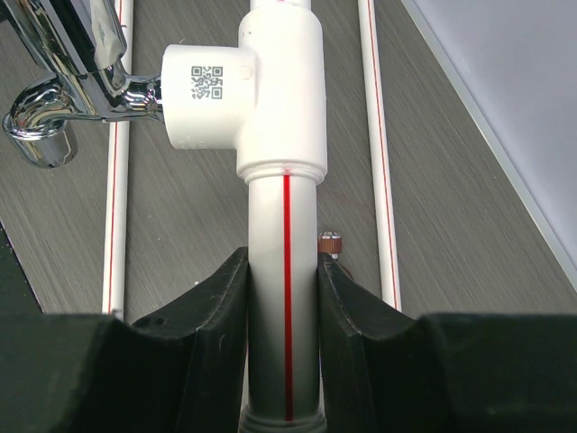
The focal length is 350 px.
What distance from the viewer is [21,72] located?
0.50 m

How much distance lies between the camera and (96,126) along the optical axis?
0.51 meters

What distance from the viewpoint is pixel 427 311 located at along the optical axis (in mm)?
524

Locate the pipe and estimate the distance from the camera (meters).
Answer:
(284, 271), 0.120 meters

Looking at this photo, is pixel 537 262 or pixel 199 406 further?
pixel 537 262

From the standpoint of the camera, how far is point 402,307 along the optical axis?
0.52 metres

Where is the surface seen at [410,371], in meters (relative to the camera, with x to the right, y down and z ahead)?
(0.013, 0.017, 0.038)

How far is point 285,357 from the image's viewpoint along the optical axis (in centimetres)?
11.5

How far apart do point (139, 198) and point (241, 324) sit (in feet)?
1.46

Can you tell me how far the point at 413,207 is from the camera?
21.48 inches

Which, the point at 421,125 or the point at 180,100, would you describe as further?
the point at 421,125

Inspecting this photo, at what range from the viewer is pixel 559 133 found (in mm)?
503

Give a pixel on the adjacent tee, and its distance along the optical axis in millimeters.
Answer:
(261, 91), 124 millimeters

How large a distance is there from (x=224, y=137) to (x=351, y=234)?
0.42 m

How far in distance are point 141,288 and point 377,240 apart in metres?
0.34

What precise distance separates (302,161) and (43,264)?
48.6 centimetres

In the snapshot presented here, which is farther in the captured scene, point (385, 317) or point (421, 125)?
point (421, 125)

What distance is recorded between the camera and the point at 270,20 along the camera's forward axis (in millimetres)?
130

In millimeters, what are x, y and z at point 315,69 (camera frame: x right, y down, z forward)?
(10, -57, 135)
